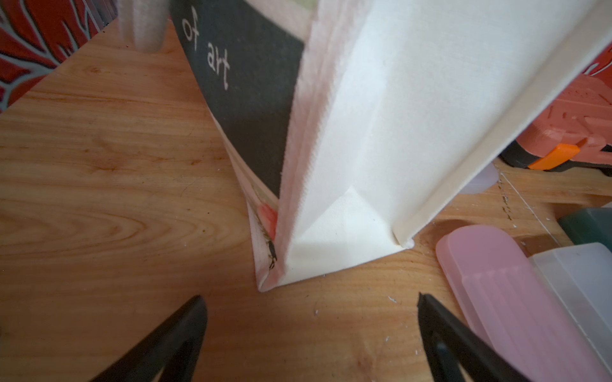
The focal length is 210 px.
Q1. From where this photo was taken, how far away is point 475,81?
A1. 3.4 inches

Q2. Hey, which is nearer the camera, point 245,143 or point 503,312?
A2. point 245,143

Q3. Of the two, point 138,104 and point 374,329, which is closest to the camera?
A3. point 374,329

Q4. Compute the depth of point 173,209 in camera coordinates.
A4. 7.0 inches

Q5. How far does the camera sit from point 502,343?
A5. 6.1 inches

